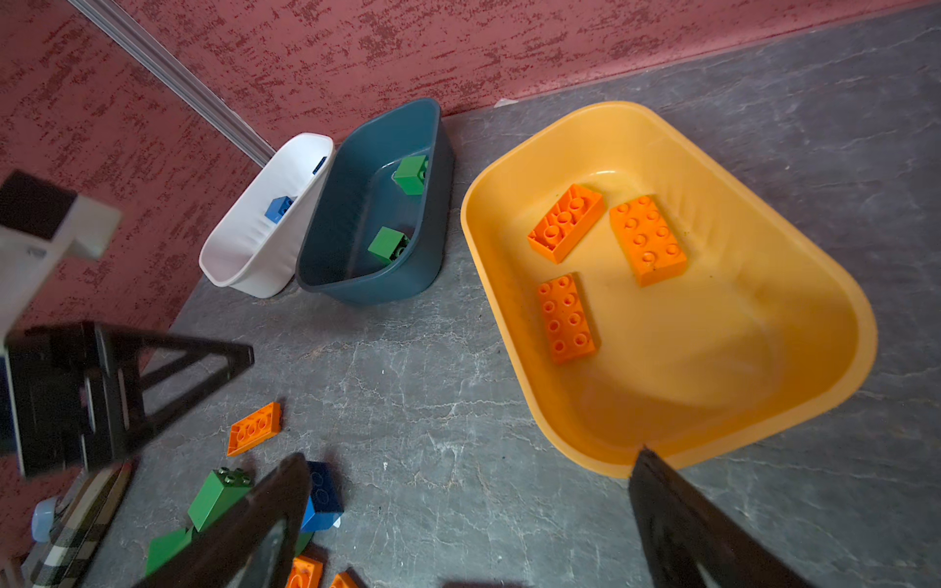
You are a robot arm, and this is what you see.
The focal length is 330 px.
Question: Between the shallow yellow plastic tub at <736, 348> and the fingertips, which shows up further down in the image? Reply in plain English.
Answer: In the image, the fingertips appear further down.

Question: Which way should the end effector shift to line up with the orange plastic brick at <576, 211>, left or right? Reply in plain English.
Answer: Going by the photo, right.

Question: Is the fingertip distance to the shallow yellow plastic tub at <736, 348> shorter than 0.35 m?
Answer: yes

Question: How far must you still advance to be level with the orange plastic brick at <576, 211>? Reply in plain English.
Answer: 0.219 m forward.

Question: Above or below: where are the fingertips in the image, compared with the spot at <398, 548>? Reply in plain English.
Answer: The fingertips appear above the spot at <398, 548> in the image.

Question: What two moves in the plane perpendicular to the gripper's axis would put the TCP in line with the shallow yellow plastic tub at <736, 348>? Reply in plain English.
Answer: Move the gripper 0.175 m right and 0.041 m down.

